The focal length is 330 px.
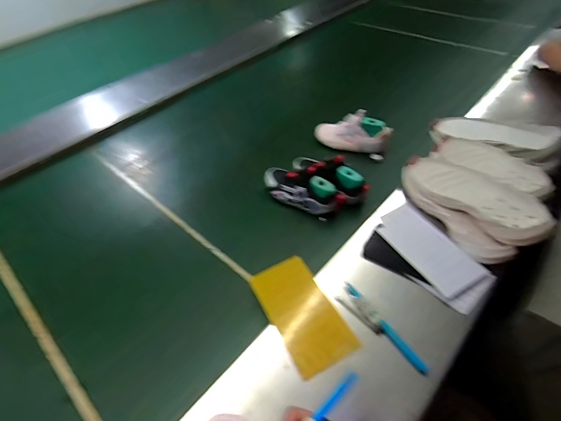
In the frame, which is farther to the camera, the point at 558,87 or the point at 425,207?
the point at 558,87

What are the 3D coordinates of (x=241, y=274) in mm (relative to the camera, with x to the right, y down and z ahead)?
(-73, 121, 631)

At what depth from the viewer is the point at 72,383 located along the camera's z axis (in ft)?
1.69

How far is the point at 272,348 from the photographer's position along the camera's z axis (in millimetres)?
512

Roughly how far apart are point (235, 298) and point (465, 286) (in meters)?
0.47

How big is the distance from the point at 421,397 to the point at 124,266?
0.61 meters

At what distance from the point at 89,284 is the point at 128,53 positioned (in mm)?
1618

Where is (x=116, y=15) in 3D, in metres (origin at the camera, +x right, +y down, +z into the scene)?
(-0.944, -1.123, 1.915)

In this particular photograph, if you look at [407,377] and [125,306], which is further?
[125,306]

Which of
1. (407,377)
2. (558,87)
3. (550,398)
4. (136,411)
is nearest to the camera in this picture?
(407,377)

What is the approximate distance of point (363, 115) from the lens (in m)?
0.83

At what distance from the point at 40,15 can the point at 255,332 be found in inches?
97.60

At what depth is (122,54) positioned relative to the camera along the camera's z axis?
1843mm

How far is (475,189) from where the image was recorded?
2.014ft

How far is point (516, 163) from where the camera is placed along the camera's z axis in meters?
0.67

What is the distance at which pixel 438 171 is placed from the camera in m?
0.68

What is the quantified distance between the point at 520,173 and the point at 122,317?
845mm

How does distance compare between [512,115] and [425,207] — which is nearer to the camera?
[425,207]

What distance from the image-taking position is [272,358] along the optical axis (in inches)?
19.76

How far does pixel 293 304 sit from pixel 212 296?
0.891ft

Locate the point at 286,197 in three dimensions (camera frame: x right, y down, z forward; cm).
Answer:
(1.3, -2.8, 73.4)

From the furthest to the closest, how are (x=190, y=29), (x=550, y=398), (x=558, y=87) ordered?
(x=190, y=29) > (x=558, y=87) > (x=550, y=398)

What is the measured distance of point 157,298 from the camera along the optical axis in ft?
2.41
